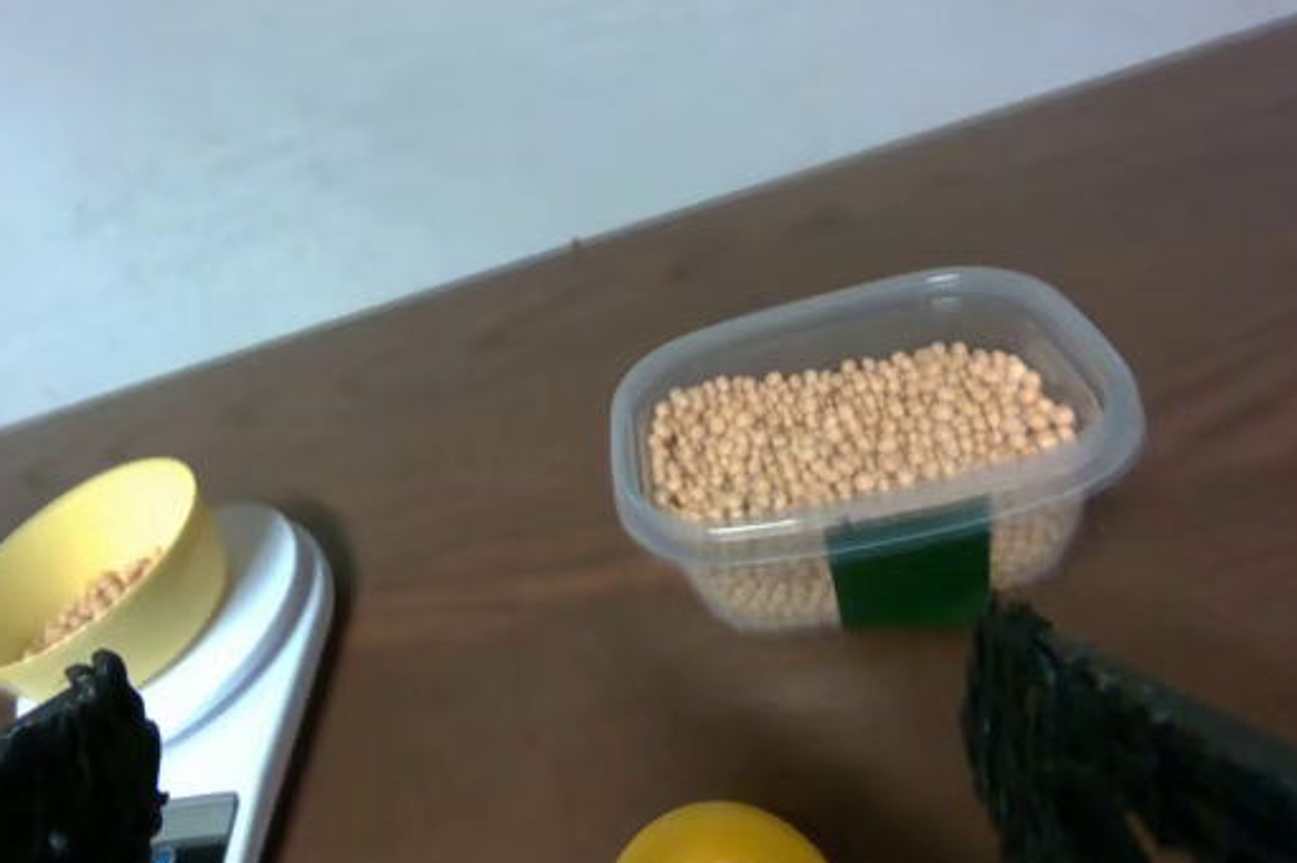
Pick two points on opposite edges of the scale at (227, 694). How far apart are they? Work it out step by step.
Real size ≈ 6.4 cm
Edges: (157, 677), (301, 719)
Size in the image = √((301 - 157)² + (719 - 677)²) = 150 px
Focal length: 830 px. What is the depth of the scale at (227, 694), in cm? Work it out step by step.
Depth = focal length × real size / size in the image = 830 × 6.4 / 150 = 35.4 cm
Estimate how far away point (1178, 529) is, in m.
0.276
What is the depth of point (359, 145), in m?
0.584
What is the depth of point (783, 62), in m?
0.539
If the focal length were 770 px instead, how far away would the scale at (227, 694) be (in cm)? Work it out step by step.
Depth = focal length × real size / size in the image = 770 × 6.4 / 150 = 32.9 cm
